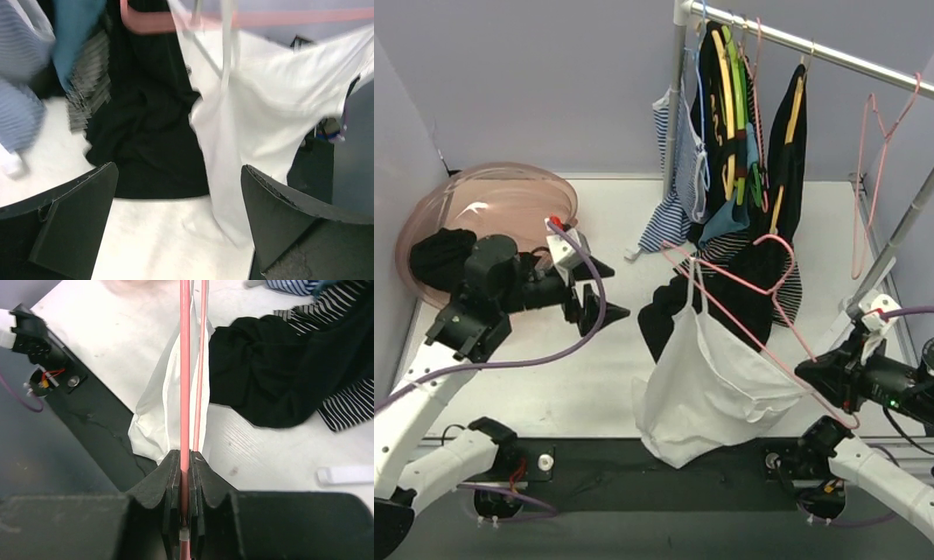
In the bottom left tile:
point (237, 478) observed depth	17.6 inches
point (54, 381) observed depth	23.2 inches
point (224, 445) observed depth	18.5 inches
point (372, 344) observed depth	12.6 inches
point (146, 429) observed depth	17.3 inches
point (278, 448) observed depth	17.7 inches
